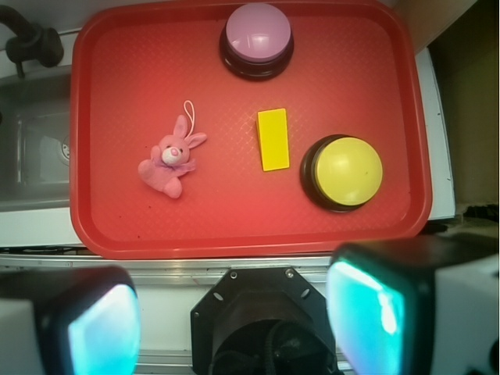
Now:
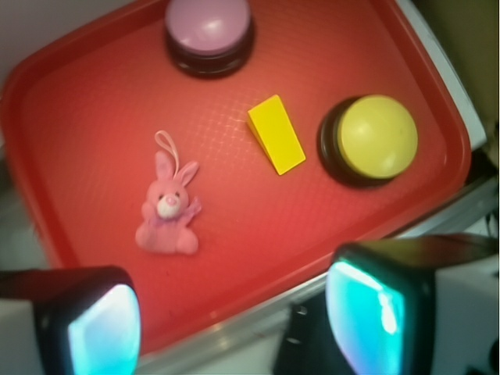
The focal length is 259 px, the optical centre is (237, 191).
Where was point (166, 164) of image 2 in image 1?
[183, 126]
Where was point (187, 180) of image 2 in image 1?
[193, 145]
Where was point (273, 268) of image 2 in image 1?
[229, 237]
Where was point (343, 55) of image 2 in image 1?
[354, 100]
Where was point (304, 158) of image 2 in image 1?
[287, 166]
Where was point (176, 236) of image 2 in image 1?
[167, 180]
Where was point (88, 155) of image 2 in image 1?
[130, 97]
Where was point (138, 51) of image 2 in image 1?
[199, 36]
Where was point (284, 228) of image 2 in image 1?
[250, 211]
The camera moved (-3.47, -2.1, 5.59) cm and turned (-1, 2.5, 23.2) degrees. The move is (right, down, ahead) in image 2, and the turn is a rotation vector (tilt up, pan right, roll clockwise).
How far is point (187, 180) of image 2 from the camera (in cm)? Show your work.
In image 1: (193, 145)
Lens distortion: small
Corrected for the turn = (193, 145) rotated by (1, -2.5, -23.2) degrees = (166, 164)
Disparity in x = 166 - 187 = -21 px
Pixels from centre = 166 - 237 = -71 px
Depth = (focal length · move right - pixels from centre · move ahead) / disparity = (259 · (-3.47) - (-71) · 5.59) / (-21) = (-898.73 - (-396.89)) / (-21) = -501.84 / (-21) = 23.9 cm
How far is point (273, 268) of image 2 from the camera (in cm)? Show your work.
In image 1: (229, 237)
Lens distortion: small
Corrected for the turn = (229, 237) rotated by (1, -2.5, -23.2) degrees = (236, 234)
Disparity in x = 236 - 273 = -37 px
Pixels from centre = 236 - 237 = -1 px
Depth = (focal length · move right - pixels from centre · move ahead) / disparity = (259 · (-3.47) - (-1) · 5.59) / (-37) = (-898.73 - (-5.59)) / (-37) = -893.14 / (-37) = 24.1 cm
